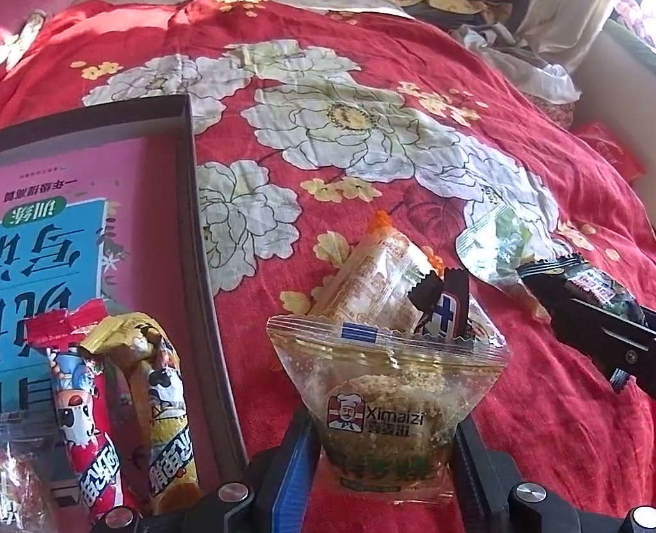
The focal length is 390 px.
From the surface at column 439, row 316, how far is the surface at column 568, row 24? No need to be exact.
1779 millimeters
depth from camera for the surface at column 220, row 62
No need to be exact.
358 millimeters
Need depth of the surface at column 435, row 411 from the camera. No need to be exact.
97 millimeters
Which is farther out, the surface at column 568, row 24 or the surface at column 439, row 316?
The surface at column 568, row 24
What is the Euclidean distance between the surface at column 506, row 306 and the surface at column 435, row 411? No need to be exact.
152 millimeters
